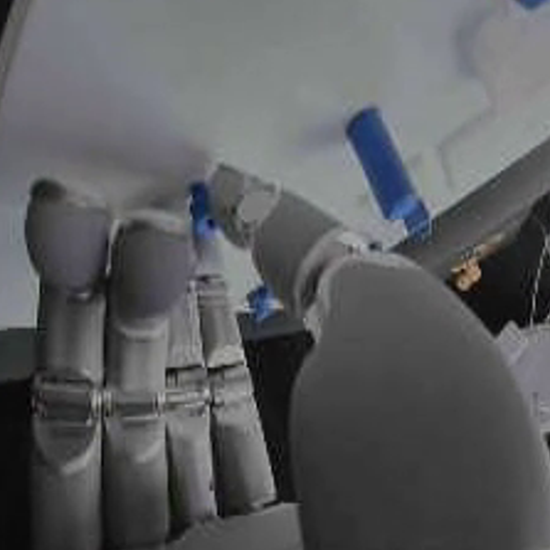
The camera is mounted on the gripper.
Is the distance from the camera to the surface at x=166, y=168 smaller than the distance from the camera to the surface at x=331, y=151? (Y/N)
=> Y.
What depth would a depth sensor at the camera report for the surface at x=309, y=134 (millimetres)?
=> 140 mm.
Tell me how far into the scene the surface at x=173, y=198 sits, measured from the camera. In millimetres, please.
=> 134 mm.
